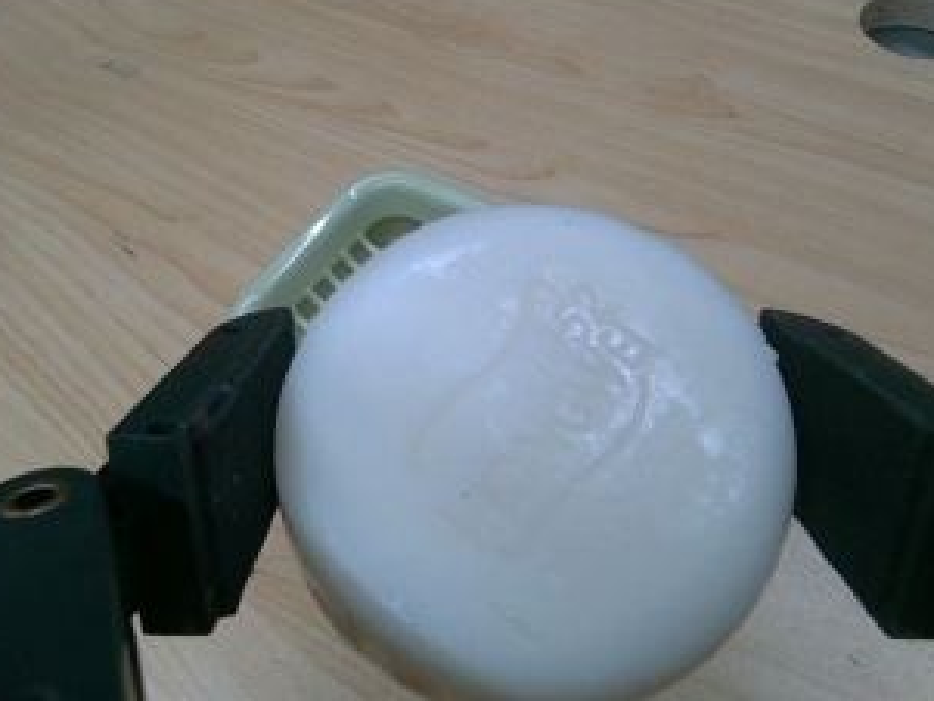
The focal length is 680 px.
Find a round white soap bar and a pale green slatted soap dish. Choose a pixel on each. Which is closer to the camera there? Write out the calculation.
Round white soap bar: at (535, 423), depth ≈ 7.7 cm
Pale green slatted soap dish: at (398, 200), depth ≈ 22.1 cm
Compare the depths: 7.7 < 22.1
Closer to the camera: round white soap bar
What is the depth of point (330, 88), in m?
0.306
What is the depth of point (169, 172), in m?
0.286
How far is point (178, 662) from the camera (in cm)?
17.6
